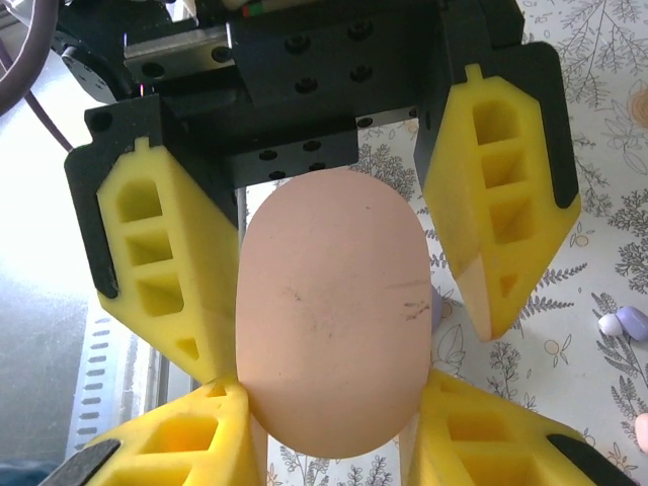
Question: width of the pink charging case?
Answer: Roughly 40mm

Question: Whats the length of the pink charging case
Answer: Roughly 59mm

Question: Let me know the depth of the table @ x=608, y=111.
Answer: Roughly 285mm

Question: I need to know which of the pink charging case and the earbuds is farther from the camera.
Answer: The earbuds

